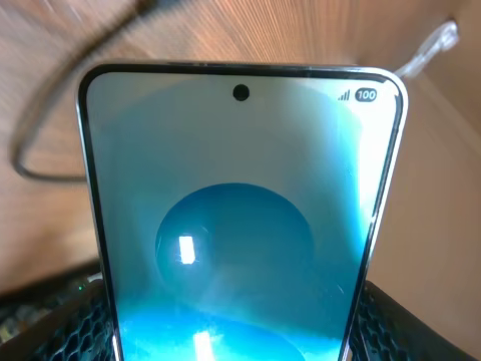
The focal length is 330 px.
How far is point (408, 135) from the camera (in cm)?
81.2
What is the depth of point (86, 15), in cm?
13.6
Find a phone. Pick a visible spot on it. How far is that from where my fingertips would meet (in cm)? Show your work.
Where the fingertips would meet: pixel (228, 296), depth ≈ 9.5 cm
Phone: pixel (242, 151), depth ≈ 7.1 cm
Forward = object depth - fingertip depth = 7.1 - 9.5 = -2.4 cm
Right of the fingertips ≈ 0.3 cm
Down from the fingertips ≈ -4.0 cm
Total distance = √(forward² + right² + down²) = √((-2.4)² + 0.3² + (-4.0)²) = 4.7 cm
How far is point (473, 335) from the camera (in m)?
0.775
